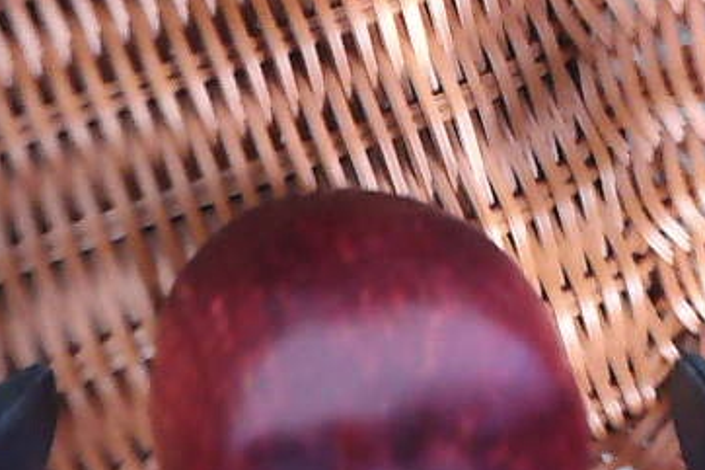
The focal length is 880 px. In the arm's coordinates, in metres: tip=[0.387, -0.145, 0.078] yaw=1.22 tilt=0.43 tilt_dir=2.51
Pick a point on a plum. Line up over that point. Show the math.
Plum: pixel (372, 414)
Where the gripper would land: (374, 383)
Error right in the picture ≈ -0.002 m
Error up in the picture ≈ -0.001 m
Picture right, in the arm's axes = (cos(yaw), sin(yaw)) = (cos(1.22), sin(1.22)) = (0.344, 0.939)
Picture up, in the arm's axes = (-sin(yaw), cos(yaw)) = (-0.939, 0.344)
Move = error right × picture right + error up × picture up = -0.002 × (0.344, 0.939) + (-0.001) × (-0.939, 0.344) = (0.000, -0.002) m
Goal = tip + move = (0.387, -0.145) + (0.000, -0.002) = (0.387, -0.147) m
Distance to move = √(0.000² + (-0.002)²) = 0.002 m
Lined up to begin with (within 0.02 m)? 0.002 < 0.02, so yes
